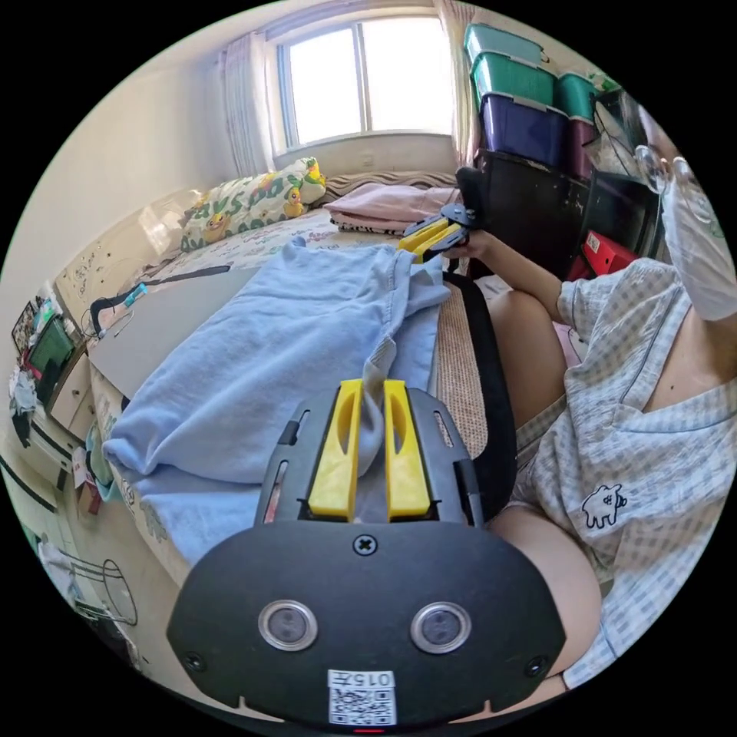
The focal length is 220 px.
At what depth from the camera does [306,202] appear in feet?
4.307

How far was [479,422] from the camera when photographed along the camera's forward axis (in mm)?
238

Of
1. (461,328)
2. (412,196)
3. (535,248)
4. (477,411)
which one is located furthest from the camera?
(535,248)

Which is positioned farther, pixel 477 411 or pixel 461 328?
pixel 461 328

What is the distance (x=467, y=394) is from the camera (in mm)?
260

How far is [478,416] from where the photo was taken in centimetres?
24.2

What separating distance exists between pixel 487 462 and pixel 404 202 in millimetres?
838

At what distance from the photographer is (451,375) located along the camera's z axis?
27.5 centimetres

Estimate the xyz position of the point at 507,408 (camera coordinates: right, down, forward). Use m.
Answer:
(0.182, 0.042, 0.254)

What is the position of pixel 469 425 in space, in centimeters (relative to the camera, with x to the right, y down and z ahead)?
(11.4, 5.7, 23.2)

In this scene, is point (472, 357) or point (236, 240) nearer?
point (472, 357)

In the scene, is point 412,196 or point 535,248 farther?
point 535,248

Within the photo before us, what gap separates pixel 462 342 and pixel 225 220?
1.869 meters

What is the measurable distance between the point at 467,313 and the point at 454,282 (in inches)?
4.31

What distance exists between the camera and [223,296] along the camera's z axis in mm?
481

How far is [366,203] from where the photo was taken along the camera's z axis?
2.190ft

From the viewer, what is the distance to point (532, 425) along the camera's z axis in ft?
0.951

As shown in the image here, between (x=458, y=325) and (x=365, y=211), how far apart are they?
0.638 metres

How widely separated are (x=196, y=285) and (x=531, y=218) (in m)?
1.674

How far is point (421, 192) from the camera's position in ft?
2.108

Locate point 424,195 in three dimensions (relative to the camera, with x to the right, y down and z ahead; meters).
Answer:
(0.203, -0.686, 0.633)

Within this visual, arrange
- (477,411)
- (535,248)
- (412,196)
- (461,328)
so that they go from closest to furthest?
(477,411) → (461,328) → (412,196) → (535,248)

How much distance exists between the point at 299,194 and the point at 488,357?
5.396 ft
